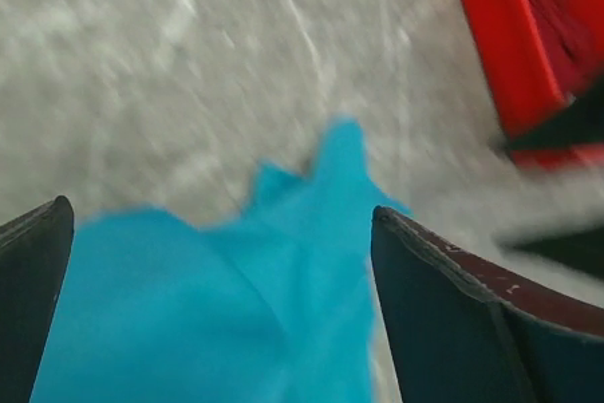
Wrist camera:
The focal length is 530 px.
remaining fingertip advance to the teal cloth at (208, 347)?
28 mm

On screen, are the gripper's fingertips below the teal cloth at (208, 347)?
no

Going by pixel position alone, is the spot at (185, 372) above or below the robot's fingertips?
below

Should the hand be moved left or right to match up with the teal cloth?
left

